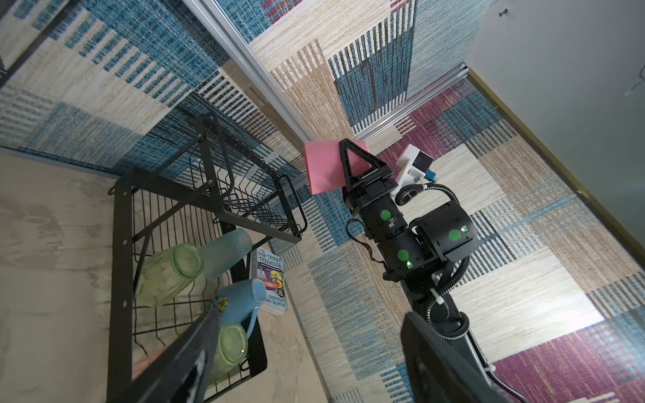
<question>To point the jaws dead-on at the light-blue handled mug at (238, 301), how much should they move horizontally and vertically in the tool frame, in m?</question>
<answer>It's 0.157 metres to the left and 0.320 metres down.</answer>
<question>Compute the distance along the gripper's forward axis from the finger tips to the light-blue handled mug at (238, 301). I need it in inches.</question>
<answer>Roughly 10.8 inches ahead of the tips.</answer>
